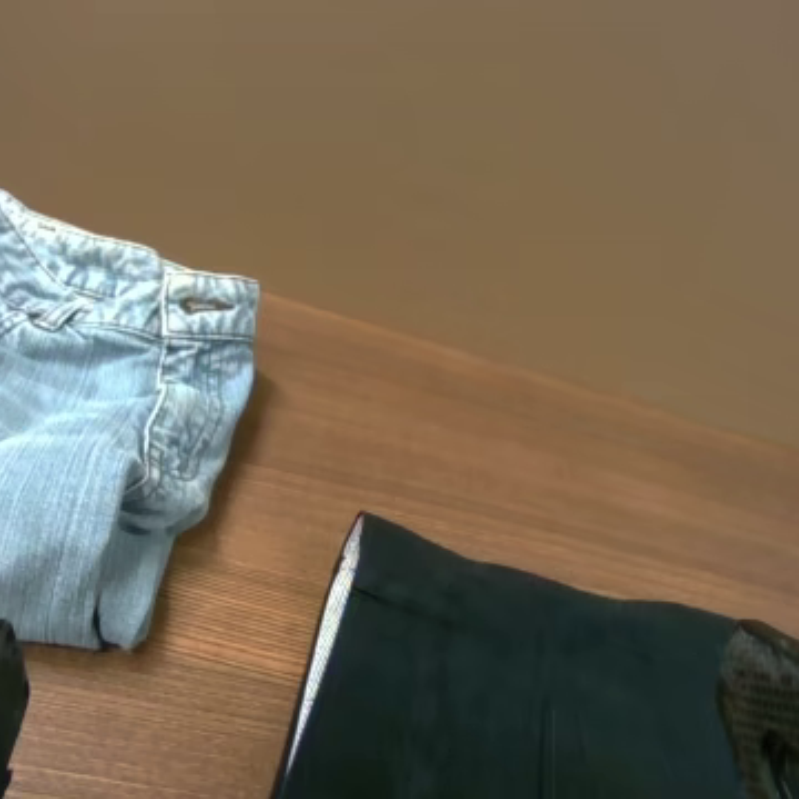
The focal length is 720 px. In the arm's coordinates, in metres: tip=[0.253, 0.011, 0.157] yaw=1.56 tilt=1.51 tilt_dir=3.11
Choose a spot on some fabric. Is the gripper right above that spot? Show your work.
Fabric: at (54, 358)
Going straight down, the gripper lands: below the picture
Error right in the picture ≈ -0.136 m
Error up in the picture ≈ 0.273 m
Picture right, in the arm's axes = (cos(yaw), sin(yaw)) = (cos(1.56), sin(1.56)) = (0.011, 1.000)
Picture up, in the arm's axes = (-sin(yaw), cos(yaw)) = (-1.000, 0.011)
Move = error right * picture right + error up * picture up = -0.136 * (0.011, 1.000) + 0.273 * (-1.000, 0.011) = (-0.274, -0.133) m
Target = tip + move = (0.253, 0.011) + (-0.274, -0.133) = (-0.021, -0.122) m
Distance to move = sqrt((-0.274)^2 + (-0.133)^2) = 0.305 m
Lined up (within 0.02 m)? 0.305 >= 0.02, so no
